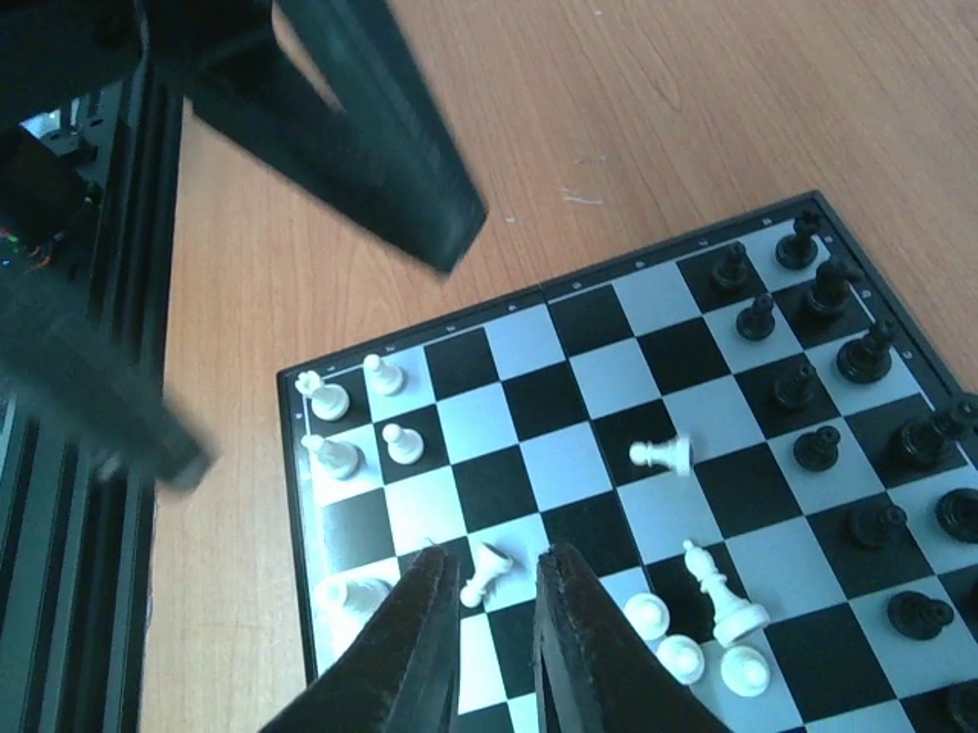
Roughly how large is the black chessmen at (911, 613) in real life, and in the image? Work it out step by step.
True span ≈ 1.9 cm
Edge pixels: (888, 606), (945, 625)
Span in pixels = √((945 - 888)² + (625 - 606)²) = 60 px
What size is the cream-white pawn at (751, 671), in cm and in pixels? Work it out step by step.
True span ≈ 1.6 cm
Edge pixels: (722, 671), (770, 671)
Span in pixels = 770 - 722 = 48 px
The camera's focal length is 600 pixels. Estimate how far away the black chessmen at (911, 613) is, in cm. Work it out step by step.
Depth = focal length × true span / span in pixels = 600 × 1.9 / 60 = 19.0 cm
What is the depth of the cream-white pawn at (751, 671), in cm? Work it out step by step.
Depth = focal length × true span / span in pixels = 600 × 1.6 / 48 = 20.0 cm
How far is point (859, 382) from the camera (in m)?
0.24
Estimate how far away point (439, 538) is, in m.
0.25
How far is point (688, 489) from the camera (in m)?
0.24
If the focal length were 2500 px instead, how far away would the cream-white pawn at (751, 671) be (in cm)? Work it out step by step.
Depth = focal length × true span / span in pixels = 2500 × 1.6 / 48 = 83.3 cm
